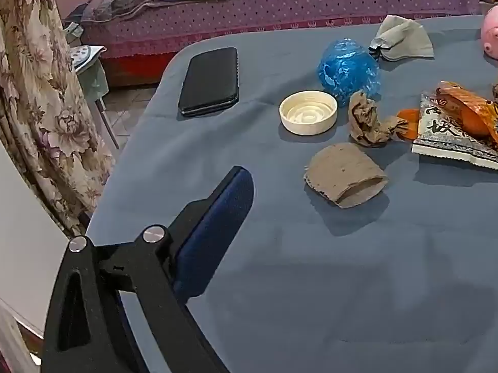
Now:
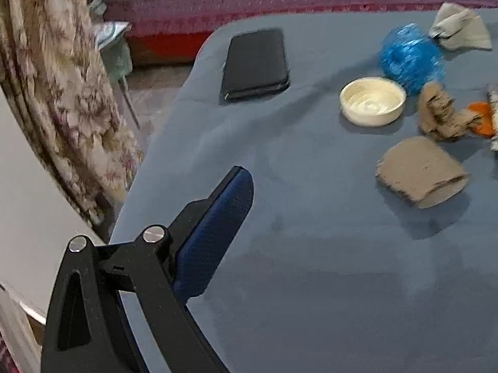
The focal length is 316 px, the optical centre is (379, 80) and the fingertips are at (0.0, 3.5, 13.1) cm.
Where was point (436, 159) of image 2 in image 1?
[356, 162]
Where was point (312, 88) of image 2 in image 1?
[258, 102]
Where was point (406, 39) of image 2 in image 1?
[341, 53]
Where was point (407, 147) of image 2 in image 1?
[331, 152]
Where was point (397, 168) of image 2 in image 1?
[319, 172]
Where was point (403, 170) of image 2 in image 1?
[323, 173]
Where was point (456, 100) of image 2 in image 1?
[378, 107]
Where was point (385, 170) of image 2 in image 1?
[310, 174]
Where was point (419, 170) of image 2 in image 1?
[336, 173]
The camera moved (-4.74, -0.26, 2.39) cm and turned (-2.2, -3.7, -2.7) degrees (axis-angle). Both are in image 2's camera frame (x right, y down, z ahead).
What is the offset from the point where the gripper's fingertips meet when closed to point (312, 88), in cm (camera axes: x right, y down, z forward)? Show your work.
Same point in image 1: (258, 102)
Lens distortion: too large to triangulate
Depth ≈ 32.2 cm
Right of the camera ≈ -7.0 cm
Down from the camera ≈ 0.8 cm
Offset = (right, down, depth) - fingertips = (-7.0, 0.8, 32.2) - (0.0, 3.5, 13.1) = (-7.0, -2.7, 19.1) cm
Between the fingers? no
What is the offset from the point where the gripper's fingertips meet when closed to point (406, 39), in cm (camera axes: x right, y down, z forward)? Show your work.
Same point in image 1: (341, 53)
Lens distortion: small
With the camera's turn undone = (341, 53) rotated by (2.2, 3.7, 2.7) degrees = (363, 40)
Disparity in x = 363 - 406 = -43 px
Pixels from centre = 363 - 379 = -16 px
Depth = (focal length · move right - pixels from centre · move ahead) / disparity = (316 · (-4.74) - (-16) · 2.39) / (-43) = (-1497.84 - (-38.24)) / (-43) = -1459.6 / (-43) = 33.9 cm
Right of the camera = (x - centre x) · depth / focal length = (406 - 379) · 33.9 / 316 = 2.9 cm
Down from the camera = (y - centre y) · depth / focal length = (39 - 80) · 33.9 / 316 = -4.4 cm
Offset = (right, down, depth) - fingertips = (2.9, -4.4, 33.9) - (0.0, 3.5, 13.1) = (2.9, -7.9, 20.8) cm
Between the fingers? no
